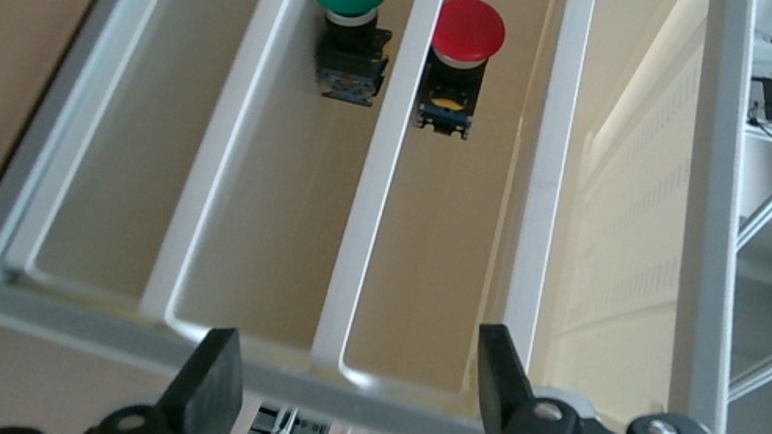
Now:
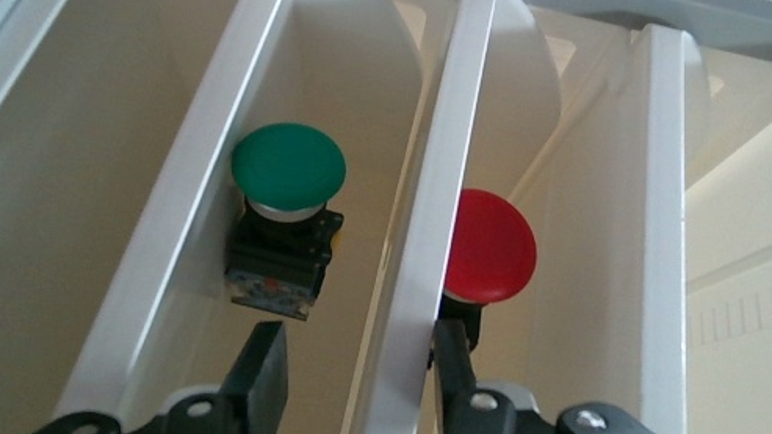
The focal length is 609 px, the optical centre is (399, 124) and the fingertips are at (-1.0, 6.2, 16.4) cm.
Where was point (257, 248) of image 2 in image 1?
[334, 49]
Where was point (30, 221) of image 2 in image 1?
[194, 39]
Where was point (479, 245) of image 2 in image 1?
[468, 31]
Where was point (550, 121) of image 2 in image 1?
out of view
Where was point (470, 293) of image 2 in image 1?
[463, 57]
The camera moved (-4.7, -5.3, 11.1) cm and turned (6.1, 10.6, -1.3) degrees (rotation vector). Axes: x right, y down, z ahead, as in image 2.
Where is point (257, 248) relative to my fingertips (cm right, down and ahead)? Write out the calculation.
Match in image 1: (334, 49)
Lens distortion: small
Without the rotation = (334, 49) rotated by (-6.1, -10.6, 1.3) degrees = (218, 110)
Parallax in y = 110 - 248 = -138 px
Pixels from centre = 110 - 124 = -14 px
Depth = (focal length * move down - pixels from centre * move ahead) / parallax = (609 * (-5.3) - (-14) * 11.1) / (-138) = (-3227.7 - (-155.4)) / (-138) = -3072.3 / (-138) = 22.3 cm
Right of the camera = (x - centre x) * depth / focal length = (257 - 399) * 22.3 / 609 = -5.2 cm
Down from the camera = (y - centre y) * depth / focal length = (248 - 124) * 22.3 / 609 = 4.5 cm
From the fingertips = (right, down, depth) - fingertips = (-5.2, 4.5, 22.3) - (-1.0, 6.2, 16.4) = (-4.2, -1.7, 5.9) cm
Would closing now pinch that exact spot? no
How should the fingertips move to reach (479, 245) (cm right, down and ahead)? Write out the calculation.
Match in image 1: (468, 31)
Lens distortion: small
Without the rotation = (468, 31) rotated by (-6.1, -10.6, 1.3) degrees = (356, 97)
Parallax in y = 97 - 245 = -148 px
Pixels from centre = 97 - 124 = -27 px
Depth = (focal length * move down - pixels from centre * move ahead) / parallax = (609 * (-5.3) - (-27) * 11.1) / (-148) = (-3227.7 - (-299.7)) / (-148) = -2928 / (-148) = 19.8 cm
Right of the camera = (x - centre x) * depth / focal length = (479 - 399) * 19.8 / 609 = 2.6 cm
Down from the camera = (y - centre y) * depth / focal length = (245 - 124) * 19.8 / 609 = 3.9 cm
From the fingertips = (right, down, depth) - fingertips = (2.6, 3.9, 19.8) - (-1.0, 6.2, 16.4) = (3.6, -2.3, 3.4) cm
Would closing now pinch that exact spot? no
